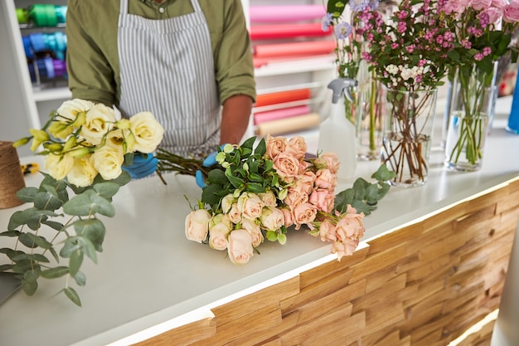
(1) Measure the width of the glass vase near (x=468, y=117) from the image. (Unit: metres) Format: JSON
Solution: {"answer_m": 0.11}
(2) Along whichever side is longest, how long is the glass vase near (x=468, y=117)? (Unit: metres) Format: JSON
Solution: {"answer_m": 0.27}
(3) Please, the length of the white spray bottle? (Unit: metres) Format: JSON
Solution: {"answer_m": 0.25}
(4) distance camera the glass vase near (x=468, y=117)
(Unit: metres) Format: JSON
Solution: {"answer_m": 1.65}
(5) Need the closer of the cream rose bouquet near (x=278, y=198) and the white spray bottle to the camera. Format: JSON
Solution: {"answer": "cream rose bouquet"}
